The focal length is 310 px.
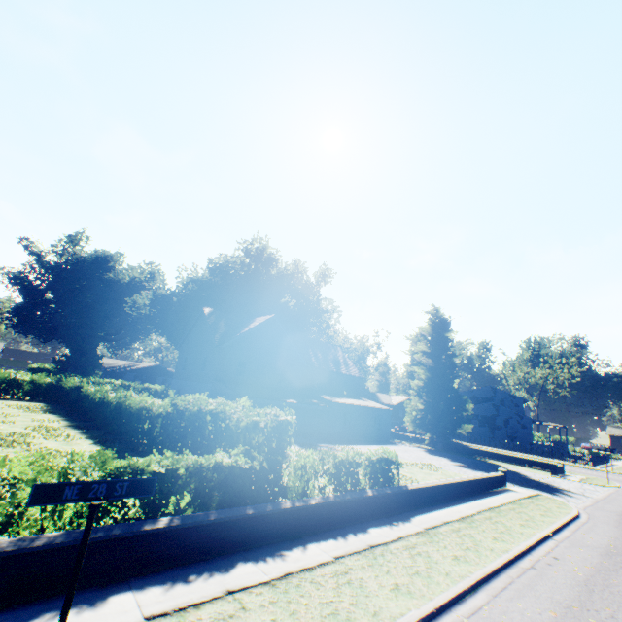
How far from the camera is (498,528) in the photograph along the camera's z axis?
10.5 meters

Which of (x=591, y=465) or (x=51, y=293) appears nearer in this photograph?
(x=591, y=465)

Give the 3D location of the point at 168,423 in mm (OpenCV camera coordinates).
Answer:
(-5887, 4641, 12859)

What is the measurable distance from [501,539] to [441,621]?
17.8ft

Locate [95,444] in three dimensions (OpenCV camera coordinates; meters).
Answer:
(-10.34, 6.42, 14.95)

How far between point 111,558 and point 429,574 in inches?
252

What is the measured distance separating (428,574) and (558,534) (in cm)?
786

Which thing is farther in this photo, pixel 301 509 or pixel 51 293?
pixel 51 293

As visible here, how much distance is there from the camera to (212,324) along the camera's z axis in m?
30.7

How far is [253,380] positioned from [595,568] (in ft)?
83.8

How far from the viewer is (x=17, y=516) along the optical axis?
5734mm

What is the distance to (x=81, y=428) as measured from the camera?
1834 centimetres

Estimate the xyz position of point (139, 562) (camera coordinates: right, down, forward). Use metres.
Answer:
(-3.11, 4.56, 5.64)

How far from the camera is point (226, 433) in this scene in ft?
34.0

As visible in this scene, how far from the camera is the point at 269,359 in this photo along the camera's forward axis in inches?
1254

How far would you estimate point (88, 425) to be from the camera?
1978cm

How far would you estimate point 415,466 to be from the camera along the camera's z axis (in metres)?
20.6

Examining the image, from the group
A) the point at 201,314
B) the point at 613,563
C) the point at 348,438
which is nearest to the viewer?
the point at 613,563

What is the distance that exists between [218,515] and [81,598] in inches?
97.1

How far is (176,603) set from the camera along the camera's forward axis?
493 cm

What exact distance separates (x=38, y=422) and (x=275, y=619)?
20.9m

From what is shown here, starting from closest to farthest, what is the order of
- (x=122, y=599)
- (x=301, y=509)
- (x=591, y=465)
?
(x=122, y=599)
(x=301, y=509)
(x=591, y=465)
